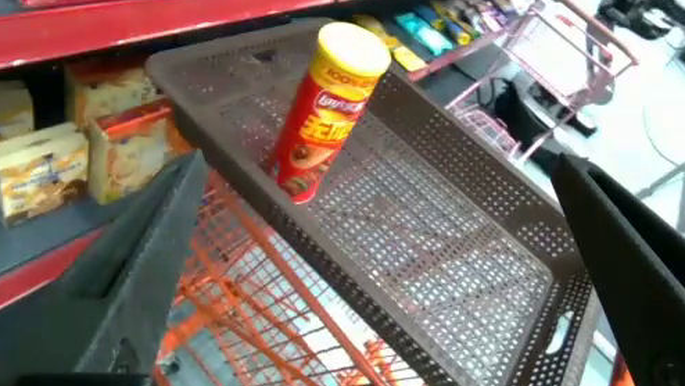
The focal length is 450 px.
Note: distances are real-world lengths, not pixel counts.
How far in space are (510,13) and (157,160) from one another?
1.649 metres

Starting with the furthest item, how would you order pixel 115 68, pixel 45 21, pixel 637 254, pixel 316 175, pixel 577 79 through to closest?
pixel 577 79 → pixel 115 68 → pixel 316 175 → pixel 45 21 → pixel 637 254

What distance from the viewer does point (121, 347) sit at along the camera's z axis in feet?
0.255

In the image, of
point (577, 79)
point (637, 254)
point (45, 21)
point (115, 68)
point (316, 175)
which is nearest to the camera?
point (637, 254)

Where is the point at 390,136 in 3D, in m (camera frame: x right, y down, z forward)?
(0.070, -0.084, 0.682)

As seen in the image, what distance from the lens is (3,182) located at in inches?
22.86

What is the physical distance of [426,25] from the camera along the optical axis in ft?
4.695

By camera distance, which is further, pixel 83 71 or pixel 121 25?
pixel 83 71

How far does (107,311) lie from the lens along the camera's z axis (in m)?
0.073

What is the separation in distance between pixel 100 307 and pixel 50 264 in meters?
0.728

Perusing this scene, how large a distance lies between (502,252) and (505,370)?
6.97 inches

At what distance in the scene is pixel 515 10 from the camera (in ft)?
6.247

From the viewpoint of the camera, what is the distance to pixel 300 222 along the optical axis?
42.7cm

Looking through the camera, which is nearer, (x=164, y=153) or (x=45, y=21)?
(x=45, y=21)

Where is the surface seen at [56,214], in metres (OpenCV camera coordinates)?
(-0.434, 0.032, 0.697)

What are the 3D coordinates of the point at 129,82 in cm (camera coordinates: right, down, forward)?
(-30.1, -15.6, 64.3)

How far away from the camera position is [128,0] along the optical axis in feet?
1.396

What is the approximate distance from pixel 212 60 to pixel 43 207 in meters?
0.367

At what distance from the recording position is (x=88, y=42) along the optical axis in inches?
16.59

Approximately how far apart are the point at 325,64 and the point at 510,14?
1746 mm

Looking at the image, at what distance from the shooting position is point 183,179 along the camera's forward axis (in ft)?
0.352

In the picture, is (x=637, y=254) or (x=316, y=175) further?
(x=316, y=175)

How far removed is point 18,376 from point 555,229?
0.691 meters
